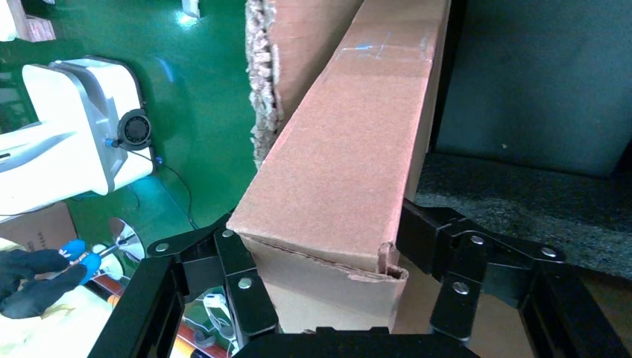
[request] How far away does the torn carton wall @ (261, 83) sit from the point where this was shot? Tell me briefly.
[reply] About 18.0 cm from the camera.
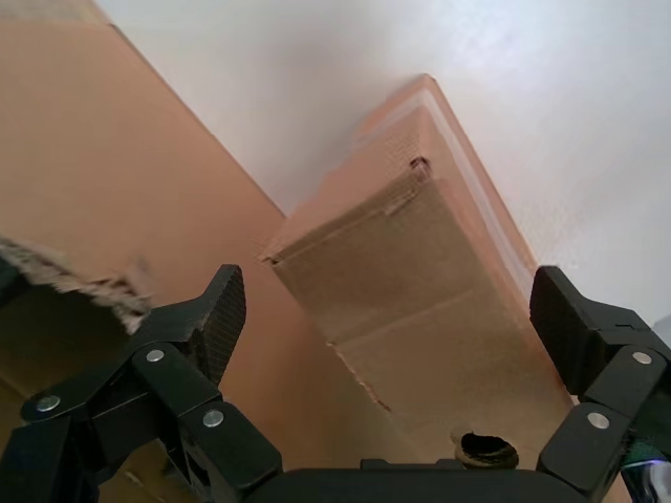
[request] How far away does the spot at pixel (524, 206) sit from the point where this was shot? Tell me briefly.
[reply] About 33.5 cm from the camera.
